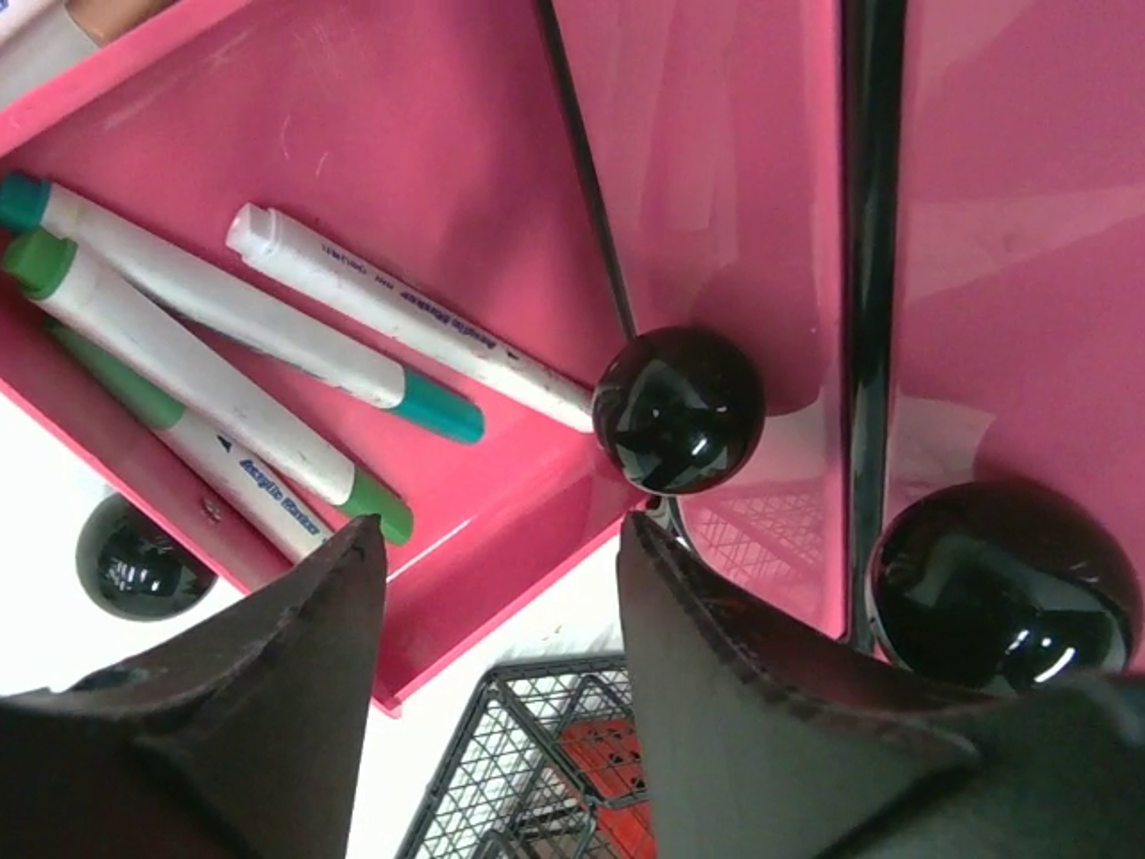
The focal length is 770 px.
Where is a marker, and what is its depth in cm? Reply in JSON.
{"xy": [192, 287], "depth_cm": 15.5}
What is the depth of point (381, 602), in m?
0.137
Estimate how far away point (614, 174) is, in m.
0.132
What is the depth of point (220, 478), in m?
0.177
